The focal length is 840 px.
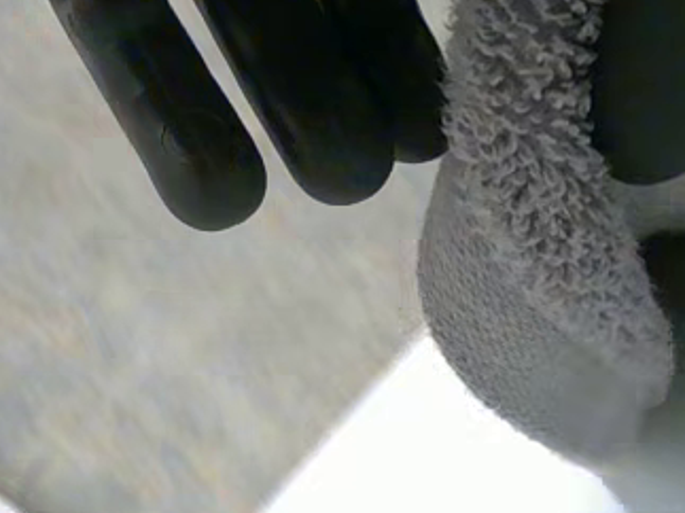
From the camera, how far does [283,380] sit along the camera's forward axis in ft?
1.953

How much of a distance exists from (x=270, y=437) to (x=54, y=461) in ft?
0.477

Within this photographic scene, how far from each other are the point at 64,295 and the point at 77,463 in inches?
4.58

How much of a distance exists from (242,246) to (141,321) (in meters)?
0.085

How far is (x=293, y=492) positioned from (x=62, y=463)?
0.523 ft

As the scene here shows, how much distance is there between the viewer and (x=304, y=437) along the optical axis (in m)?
0.602

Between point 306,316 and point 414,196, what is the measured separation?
0.371ft

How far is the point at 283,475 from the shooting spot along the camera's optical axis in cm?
60.5

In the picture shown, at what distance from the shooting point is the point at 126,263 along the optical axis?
1.896 ft

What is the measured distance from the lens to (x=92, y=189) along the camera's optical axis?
57.0 cm

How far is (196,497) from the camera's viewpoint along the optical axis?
1.982ft

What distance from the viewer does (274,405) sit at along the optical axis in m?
0.597

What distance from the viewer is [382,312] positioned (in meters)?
0.591

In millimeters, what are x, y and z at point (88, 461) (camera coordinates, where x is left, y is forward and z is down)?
(172, 597, 139)

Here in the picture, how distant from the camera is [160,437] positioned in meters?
0.597

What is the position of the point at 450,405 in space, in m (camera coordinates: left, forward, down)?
(-0.057, 0.438, 0.078)

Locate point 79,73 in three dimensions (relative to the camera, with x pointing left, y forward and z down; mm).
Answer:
(170, 559, -121)
